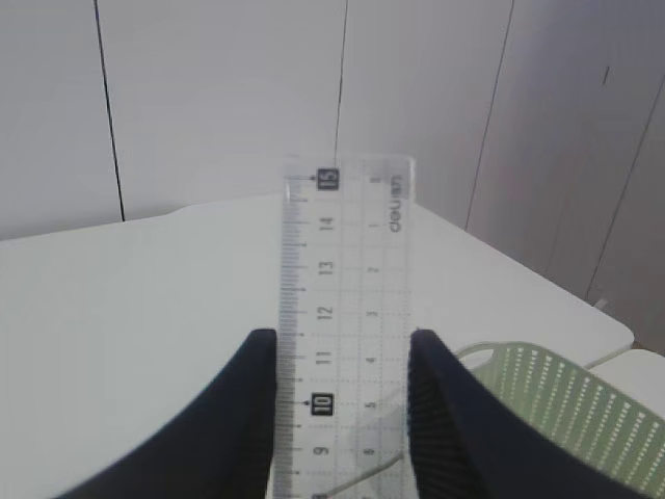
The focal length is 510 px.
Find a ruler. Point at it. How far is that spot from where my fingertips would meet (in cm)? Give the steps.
Where the fingertips would meet: pixel (342, 366), depth ≈ 12.0 cm
Ruler: pixel (345, 293), depth ≈ 11.6 cm
Ahead = object depth - fingertip depth = 11.6 - 12.0 = -0.4 cm
Right of the fingertips ≈ 0.1 cm
Down from the fingertips ≈ -1.8 cm
Distance = √(ahead² + right² + down²) = √((-0.4)² + 0.1² + (-1.8)²) = 1.8 cm
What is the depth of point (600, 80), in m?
1.280
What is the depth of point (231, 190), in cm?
92.4
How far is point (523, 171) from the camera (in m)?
1.290
